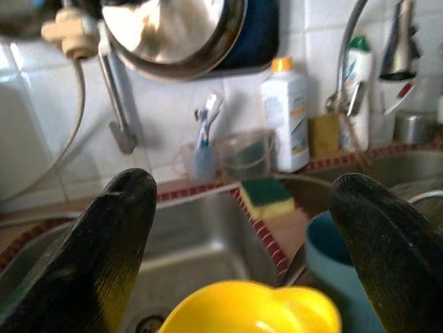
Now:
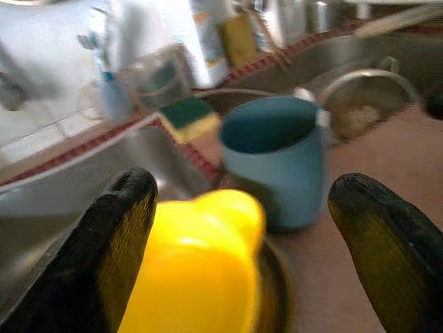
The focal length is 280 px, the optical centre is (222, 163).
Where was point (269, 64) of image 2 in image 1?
[350, 162]
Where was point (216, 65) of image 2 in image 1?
[299, 153]
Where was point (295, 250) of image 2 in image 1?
out of view
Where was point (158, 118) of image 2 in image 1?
[237, 189]
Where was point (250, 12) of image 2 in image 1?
[340, 114]
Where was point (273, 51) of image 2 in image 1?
[355, 151]
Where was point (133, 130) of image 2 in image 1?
[211, 193]
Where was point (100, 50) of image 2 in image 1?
[206, 122]
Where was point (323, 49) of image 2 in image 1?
[409, 160]
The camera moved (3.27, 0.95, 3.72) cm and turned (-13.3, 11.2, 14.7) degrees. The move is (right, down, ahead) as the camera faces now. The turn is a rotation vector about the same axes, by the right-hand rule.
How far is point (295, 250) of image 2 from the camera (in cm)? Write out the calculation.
Match in image 1: out of view, so can't triangulate
Estimated depth ≈ 22.7 cm
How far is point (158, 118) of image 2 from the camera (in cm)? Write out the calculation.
Match in image 1: (237, 189)
Lens distortion: small
Without the rotation = (237, 189) rotated by (13.3, -11.2, -14.7) degrees = (180, 127)
Disparity in x = 180 − 158 = 22 px
Pixels from centre = 180 − 222 = -42 px
Depth = (focal length × move right − pixels from centre × move ahead) ÷ disparity = (280 × 3.27 − (-42) × 3.72) ÷ 22 = (915.6 − (-156.24)) ÷ 22 = 1071.84 ÷ 22 = 48.7 cm
